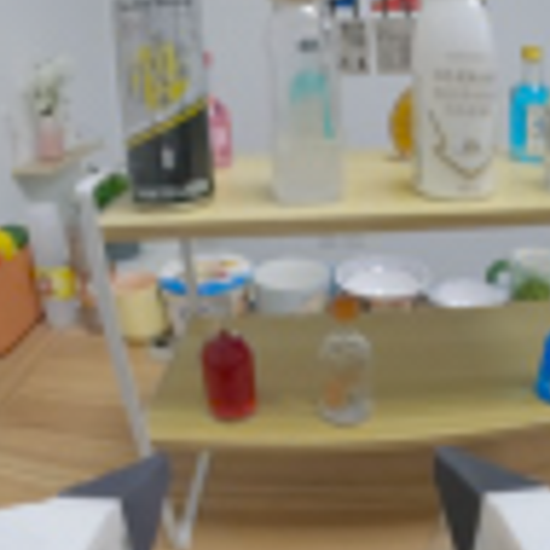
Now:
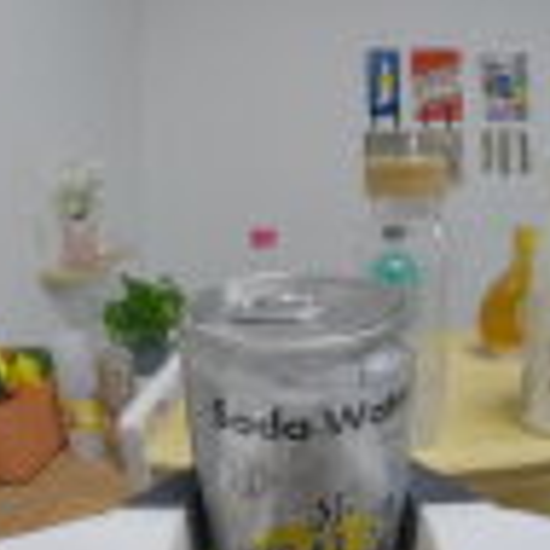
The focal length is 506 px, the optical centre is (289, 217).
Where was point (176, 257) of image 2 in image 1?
hidden
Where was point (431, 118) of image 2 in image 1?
[390, 8]
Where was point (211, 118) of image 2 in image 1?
hidden
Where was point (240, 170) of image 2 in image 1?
hidden
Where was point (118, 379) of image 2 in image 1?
[87, 240]
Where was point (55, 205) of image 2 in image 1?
[24, 105]
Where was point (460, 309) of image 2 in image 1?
hidden
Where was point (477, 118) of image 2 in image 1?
hidden
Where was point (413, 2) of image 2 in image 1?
out of view
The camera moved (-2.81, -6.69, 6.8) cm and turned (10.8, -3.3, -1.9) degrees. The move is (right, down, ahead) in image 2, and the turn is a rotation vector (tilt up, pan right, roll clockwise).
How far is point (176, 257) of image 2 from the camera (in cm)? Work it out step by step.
Match in image 1: hidden, so can't triangulate
Estimated depth ≈ 217.0 cm
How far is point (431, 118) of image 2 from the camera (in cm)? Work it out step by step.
Match in image 1: (390, 8)
Lens distortion: too large to triangulate
Estimated depth ≈ 196.3 cm
